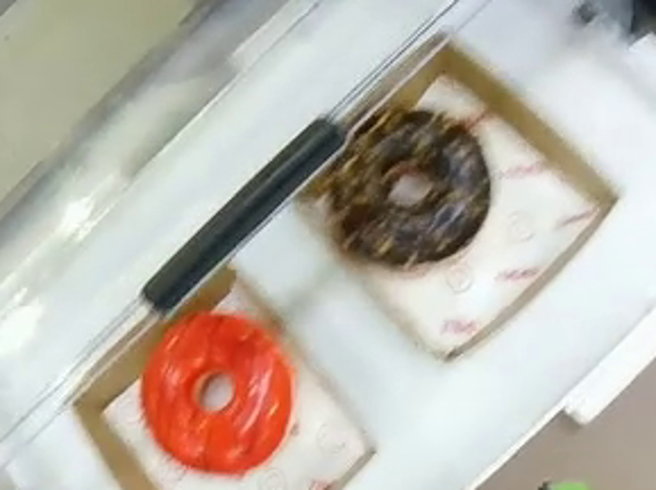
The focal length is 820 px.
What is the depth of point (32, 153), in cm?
157.5
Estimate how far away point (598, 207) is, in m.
0.42
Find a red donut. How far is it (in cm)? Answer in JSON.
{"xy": [228, 438], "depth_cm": 44.1}
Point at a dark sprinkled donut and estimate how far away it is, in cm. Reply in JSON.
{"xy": [389, 223], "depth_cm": 44.2}
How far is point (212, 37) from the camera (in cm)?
33.2
